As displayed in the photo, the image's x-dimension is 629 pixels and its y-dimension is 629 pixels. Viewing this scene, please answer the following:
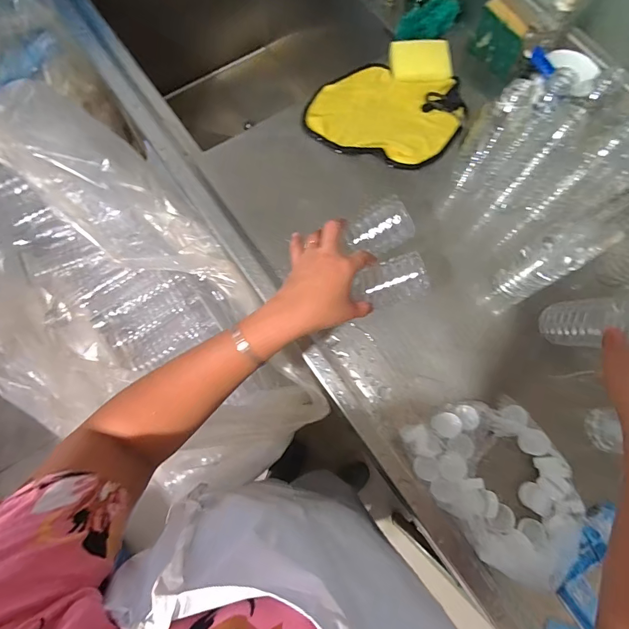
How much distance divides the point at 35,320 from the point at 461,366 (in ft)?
2.279

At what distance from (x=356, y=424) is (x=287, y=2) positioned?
1.031m

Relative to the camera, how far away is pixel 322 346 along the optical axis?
0.540 metres

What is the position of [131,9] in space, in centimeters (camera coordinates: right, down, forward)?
(-58.5, -97.7, 122.9)

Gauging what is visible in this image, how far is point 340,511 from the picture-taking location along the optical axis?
0.432 metres

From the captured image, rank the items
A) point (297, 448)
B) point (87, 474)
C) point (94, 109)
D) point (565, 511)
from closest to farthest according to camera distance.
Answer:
point (87, 474) → point (565, 511) → point (94, 109) → point (297, 448)

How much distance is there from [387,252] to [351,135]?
0.889 ft

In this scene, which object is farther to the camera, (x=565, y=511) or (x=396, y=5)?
(x=396, y=5)

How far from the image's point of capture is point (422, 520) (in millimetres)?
472

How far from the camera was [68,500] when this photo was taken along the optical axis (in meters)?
0.254

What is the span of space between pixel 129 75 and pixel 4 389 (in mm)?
549

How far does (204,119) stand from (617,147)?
1008mm

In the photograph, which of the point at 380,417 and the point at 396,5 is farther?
the point at 396,5

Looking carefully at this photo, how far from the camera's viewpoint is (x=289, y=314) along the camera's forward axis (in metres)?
0.391

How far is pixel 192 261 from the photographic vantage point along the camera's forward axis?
63.5 centimetres

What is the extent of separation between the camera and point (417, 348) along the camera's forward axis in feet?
1.836

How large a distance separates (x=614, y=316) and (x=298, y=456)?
1.186m

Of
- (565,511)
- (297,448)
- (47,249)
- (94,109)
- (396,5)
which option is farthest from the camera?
(297,448)

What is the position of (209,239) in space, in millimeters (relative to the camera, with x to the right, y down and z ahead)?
(-173, -124, 634)

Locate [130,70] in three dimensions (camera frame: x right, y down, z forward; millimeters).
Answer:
(-322, -425, 670)

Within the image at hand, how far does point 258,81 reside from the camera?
1.107 m

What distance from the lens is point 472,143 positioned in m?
0.549

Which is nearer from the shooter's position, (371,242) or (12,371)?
(371,242)
